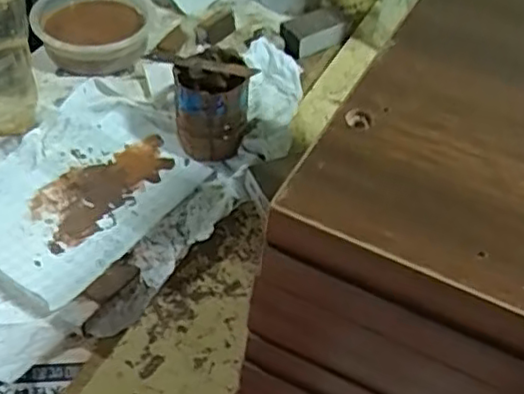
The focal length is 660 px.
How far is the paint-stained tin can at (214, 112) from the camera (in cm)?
60.4
